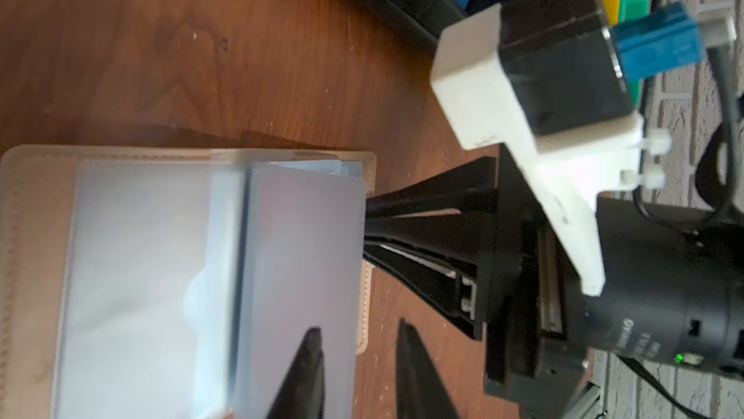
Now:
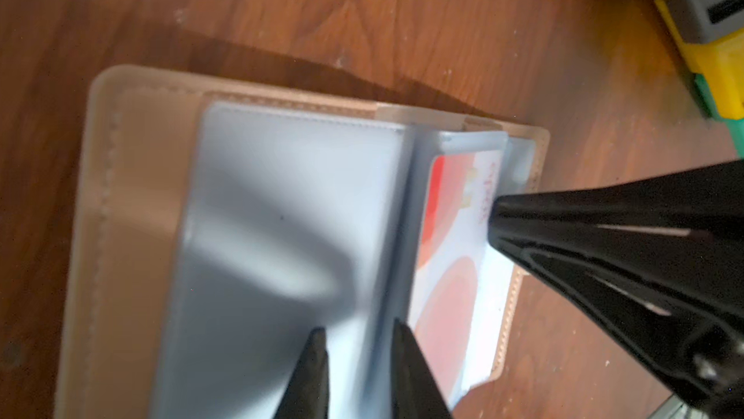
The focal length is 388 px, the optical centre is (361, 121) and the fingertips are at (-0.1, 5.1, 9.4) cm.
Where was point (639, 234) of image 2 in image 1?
[423, 217]
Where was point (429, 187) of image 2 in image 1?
[261, 199]
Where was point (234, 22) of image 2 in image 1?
[89, 109]
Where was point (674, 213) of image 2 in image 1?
[433, 199]
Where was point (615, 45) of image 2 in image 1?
[425, 91]
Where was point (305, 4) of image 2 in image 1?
[143, 92]
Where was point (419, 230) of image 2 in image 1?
[255, 235]
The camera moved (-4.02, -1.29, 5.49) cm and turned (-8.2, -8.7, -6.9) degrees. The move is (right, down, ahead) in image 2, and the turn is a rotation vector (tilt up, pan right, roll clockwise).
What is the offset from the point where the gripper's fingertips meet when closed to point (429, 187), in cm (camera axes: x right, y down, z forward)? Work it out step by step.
Same point in image 1: (261, 199)
Lens distortion: small
Corrected for the turn = (261, 199) rotated by (8.2, 8.7, 6.9) degrees = (318, 133)
Parallax in x = 318 - 429 = -111 px
Pixels from centre = 318 - 361 = -43 px
Depth = (focal length * move right - pixels from centre * move ahead) / parallax = (388 * (-4.02) - (-43) * 5.49) / (-111) = (-1559.76 - (-236.07)) / (-111) = -1323.69 / (-111) = 11.9 cm
Right of the camera = (x - centre x) * depth / focal length = (429 - 361) * 11.9 / 388 = 2.1 cm
Down from the camera = (y - centre y) * depth / focal length = (187 - 121) * 11.9 / 388 = 2.0 cm
Offset = (right, down, depth) - fingertips = (2.1, 2.0, 11.9) - (-0.1, 5.1, 9.4) = (2.2, -3.1, 2.5) cm
Would closing now pinch that exact spot? no
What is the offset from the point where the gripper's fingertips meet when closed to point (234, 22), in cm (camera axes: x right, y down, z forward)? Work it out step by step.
Same point in image 1: (89, 109)
Lens distortion: small
Corrected for the turn = (89, 109) rotated by (8.2, 8.7, 6.9) degrees = (171, 29)
Parallax in x = 171 - 234 = -63 px
Pixels from centre = 171 - 361 = -190 px
Depth = (focal length * move right - pixels from centre * move ahead) / parallax = (388 * (-4.02) - (-190) * 5.49) / (-63) = (-1559.76 - (-1043.1)) / (-63) = -516.66 / (-63) = 8.2 cm
Right of the camera = (x - centre x) * depth / focal length = (234 - 361) * 8.2 / 388 = -2.7 cm
Down from the camera = (y - centre y) * depth / focal length = (22 - 121) * 8.2 / 388 = -2.1 cm
Offset = (right, down, depth) - fingertips = (-2.7, -2.1, 8.2) - (-0.1, 5.1, 9.4) = (-2.6, -7.2, -1.2) cm
Would closing now pinch that exact spot? no
